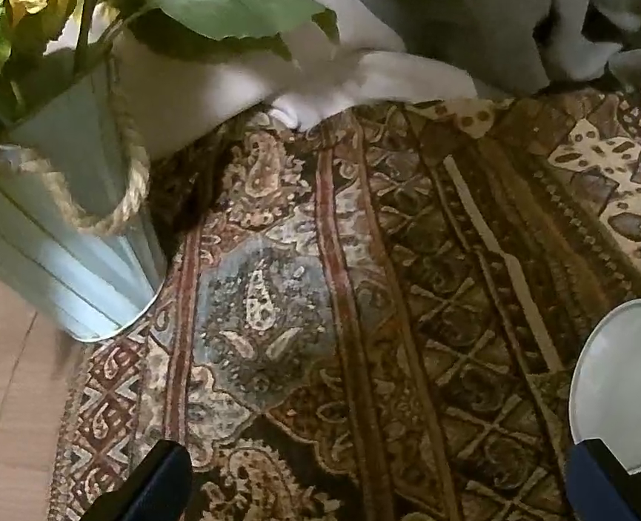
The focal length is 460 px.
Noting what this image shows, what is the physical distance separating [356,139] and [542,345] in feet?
0.784

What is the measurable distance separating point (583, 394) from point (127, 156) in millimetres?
271

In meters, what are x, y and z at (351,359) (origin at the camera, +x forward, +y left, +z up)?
(0.236, -0.016, -0.052)

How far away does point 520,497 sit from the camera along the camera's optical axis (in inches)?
6.45

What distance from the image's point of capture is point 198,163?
36.8 cm

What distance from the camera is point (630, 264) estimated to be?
0.237m

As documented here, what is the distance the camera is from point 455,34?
0.336 meters

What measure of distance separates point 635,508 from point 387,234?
24.6 cm

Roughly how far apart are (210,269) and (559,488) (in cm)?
25.3

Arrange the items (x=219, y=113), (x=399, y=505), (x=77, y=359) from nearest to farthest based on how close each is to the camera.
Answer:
(x=399, y=505)
(x=77, y=359)
(x=219, y=113)

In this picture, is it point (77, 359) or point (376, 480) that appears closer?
point (376, 480)

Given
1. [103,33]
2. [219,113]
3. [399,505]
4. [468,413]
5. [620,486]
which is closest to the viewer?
[620,486]

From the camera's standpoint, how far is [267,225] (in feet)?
1.091

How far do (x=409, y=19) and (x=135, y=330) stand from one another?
32.3 centimetres

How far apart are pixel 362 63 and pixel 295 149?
0.307ft

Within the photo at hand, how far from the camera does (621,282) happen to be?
0.750 feet

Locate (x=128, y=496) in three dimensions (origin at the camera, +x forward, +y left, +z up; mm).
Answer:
(80, 42, -47)

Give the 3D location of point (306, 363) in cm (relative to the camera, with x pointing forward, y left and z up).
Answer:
(24.1, 0.8, -5.5)

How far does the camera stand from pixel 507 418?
19.2 cm

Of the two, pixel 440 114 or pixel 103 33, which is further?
pixel 440 114

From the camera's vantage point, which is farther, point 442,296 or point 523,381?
point 442,296

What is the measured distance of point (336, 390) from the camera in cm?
22.5

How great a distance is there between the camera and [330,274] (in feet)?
0.922
